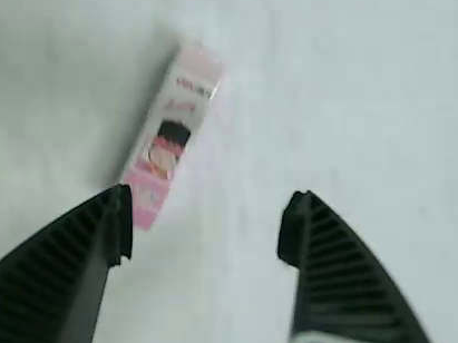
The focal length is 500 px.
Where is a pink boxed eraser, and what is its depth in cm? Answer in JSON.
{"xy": [176, 115], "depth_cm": 15.3}
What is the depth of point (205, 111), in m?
0.154
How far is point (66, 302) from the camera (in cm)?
9.2
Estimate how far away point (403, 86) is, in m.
0.169
